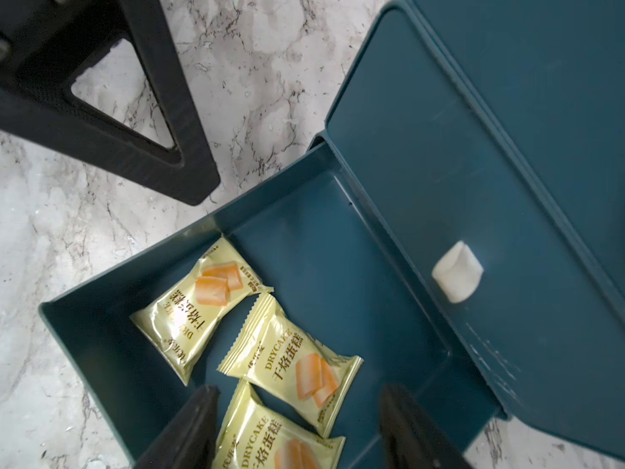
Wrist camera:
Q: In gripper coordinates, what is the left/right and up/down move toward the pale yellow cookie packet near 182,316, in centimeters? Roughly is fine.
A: left by 7cm and down by 3cm
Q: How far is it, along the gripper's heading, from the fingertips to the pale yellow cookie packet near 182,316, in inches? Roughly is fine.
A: 3in
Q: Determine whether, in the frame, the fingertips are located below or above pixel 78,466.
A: above
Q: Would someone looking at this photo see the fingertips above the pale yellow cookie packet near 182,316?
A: no
